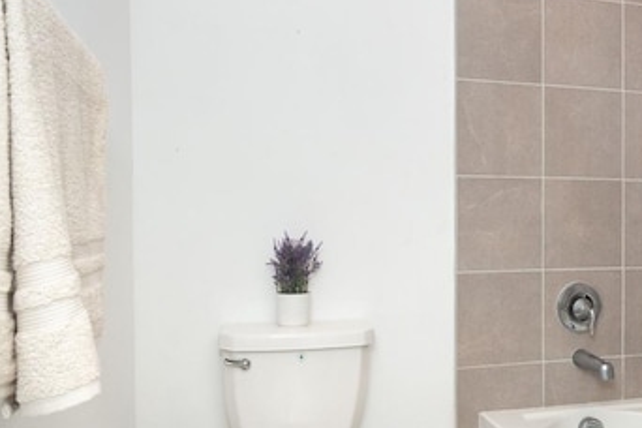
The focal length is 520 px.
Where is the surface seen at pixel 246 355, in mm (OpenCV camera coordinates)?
(-192, 391, 1462)

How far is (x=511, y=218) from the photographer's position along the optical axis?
64.6 inches

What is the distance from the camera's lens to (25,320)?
0.57 m

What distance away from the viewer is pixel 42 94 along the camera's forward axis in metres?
0.66

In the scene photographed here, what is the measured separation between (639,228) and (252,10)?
4.79ft

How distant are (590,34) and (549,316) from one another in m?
0.97

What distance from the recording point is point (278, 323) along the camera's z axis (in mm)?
1561

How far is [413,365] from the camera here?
1636 mm

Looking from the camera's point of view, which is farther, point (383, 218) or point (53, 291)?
point (383, 218)

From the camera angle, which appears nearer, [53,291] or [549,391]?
[53,291]

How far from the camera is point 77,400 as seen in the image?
581 mm

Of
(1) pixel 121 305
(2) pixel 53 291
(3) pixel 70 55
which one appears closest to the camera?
(2) pixel 53 291

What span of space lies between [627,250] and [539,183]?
0.41 m

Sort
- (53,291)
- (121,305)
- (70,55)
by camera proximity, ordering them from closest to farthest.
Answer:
(53,291), (70,55), (121,305)

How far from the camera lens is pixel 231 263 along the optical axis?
1.60 m

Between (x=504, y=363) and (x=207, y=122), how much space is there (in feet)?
3.94

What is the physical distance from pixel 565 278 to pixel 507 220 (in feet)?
0.94

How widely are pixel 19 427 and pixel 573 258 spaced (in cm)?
153

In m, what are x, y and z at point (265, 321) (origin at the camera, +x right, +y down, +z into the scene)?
(-0.16, 0.33, 1.61)

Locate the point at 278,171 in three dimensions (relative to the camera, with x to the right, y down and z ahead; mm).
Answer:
(-115, -125, 1610)

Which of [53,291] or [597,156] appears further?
[597,156]

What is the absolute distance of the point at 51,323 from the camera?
1.88ft

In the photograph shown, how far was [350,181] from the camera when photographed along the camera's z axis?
1.63 metres
